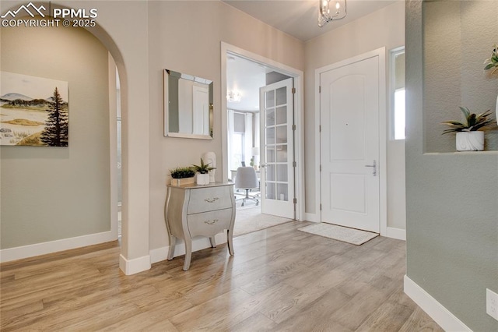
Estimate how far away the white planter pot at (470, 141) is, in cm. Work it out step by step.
Endpoints: (455, 141), (484, 141)
Physical span ≈ 17.6 cm
Apparent span = 484 - 455 = 29 px
Focal length ≈ 250 px
Distance from the camera = focal length · physical span / apparent span = 250 · 17.6 / 29 = 151.7 cm
